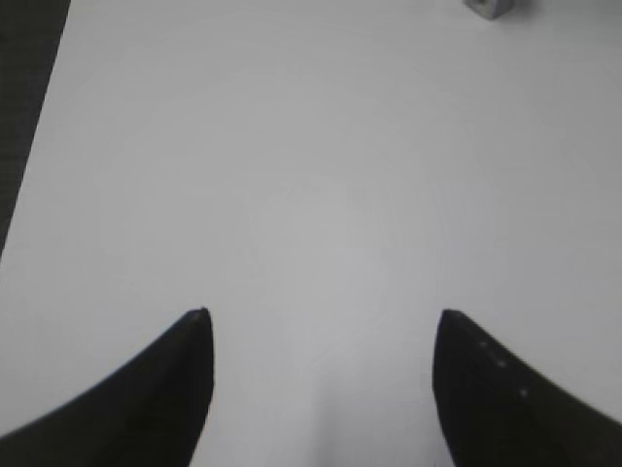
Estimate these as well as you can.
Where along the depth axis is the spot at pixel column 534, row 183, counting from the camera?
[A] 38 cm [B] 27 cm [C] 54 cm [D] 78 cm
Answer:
A
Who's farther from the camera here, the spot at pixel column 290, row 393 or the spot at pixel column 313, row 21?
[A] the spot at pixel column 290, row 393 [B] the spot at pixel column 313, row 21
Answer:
B
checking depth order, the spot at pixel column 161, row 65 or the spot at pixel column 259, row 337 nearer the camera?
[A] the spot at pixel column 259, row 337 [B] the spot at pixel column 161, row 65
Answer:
A
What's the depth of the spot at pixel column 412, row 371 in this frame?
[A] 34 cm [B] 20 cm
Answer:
A
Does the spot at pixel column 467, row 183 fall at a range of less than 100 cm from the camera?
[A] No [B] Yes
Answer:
B
